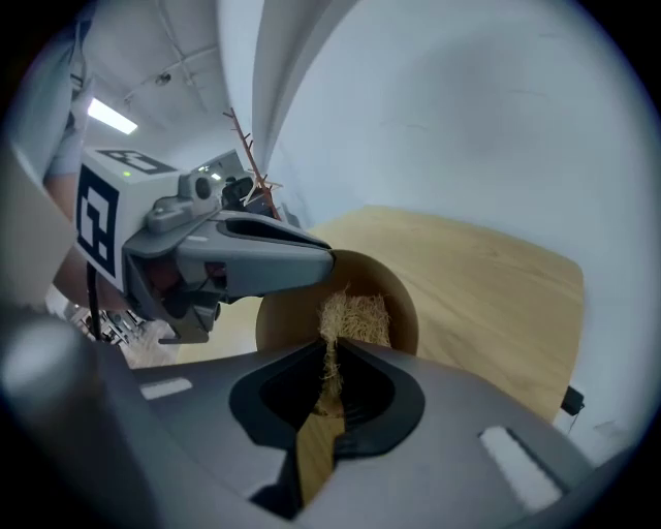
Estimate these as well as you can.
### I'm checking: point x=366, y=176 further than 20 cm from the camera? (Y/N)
Y

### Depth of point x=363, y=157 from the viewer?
Its depth is about 43.1 cm.

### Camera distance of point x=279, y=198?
It's 222.0 cm away.

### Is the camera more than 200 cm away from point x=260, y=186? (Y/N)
N

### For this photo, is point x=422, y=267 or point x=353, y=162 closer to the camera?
Point x=422, y=267 is the nearer one.

